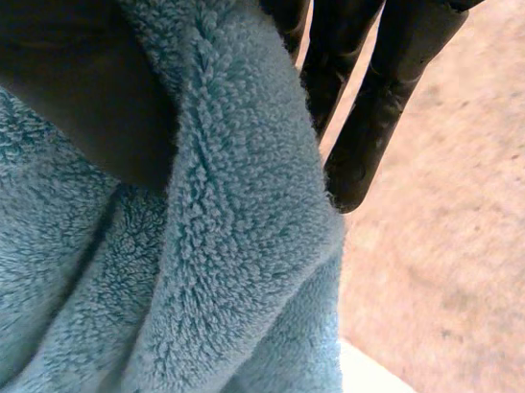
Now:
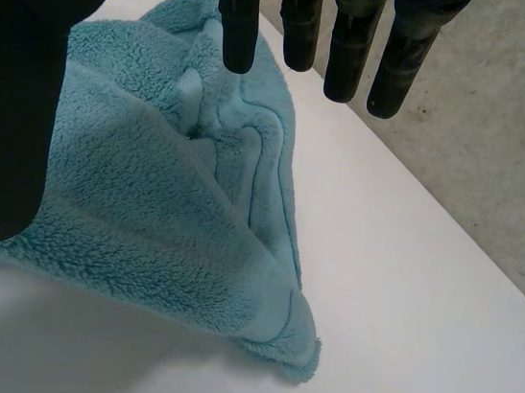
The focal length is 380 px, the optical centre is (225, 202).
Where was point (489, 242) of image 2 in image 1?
[422, 385]
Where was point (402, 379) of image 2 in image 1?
out of view
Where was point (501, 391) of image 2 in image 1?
out of view
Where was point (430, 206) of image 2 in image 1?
[356, 363]
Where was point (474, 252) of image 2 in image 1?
out of view
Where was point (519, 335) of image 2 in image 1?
out of view
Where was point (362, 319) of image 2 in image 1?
out of view
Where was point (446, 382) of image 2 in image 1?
out of view
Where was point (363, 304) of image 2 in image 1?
out of view
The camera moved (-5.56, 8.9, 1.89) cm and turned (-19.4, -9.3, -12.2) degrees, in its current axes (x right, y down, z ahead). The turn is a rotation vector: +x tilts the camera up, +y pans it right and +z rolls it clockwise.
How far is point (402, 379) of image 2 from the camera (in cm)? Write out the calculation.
In image 1: out of view, so can't triangulate
Estimated depth ~ 36.6 cm
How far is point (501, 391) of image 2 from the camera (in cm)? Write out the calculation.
In image 1: out of view, so can't triangulate
Estimated depth ~ 42.1 cm
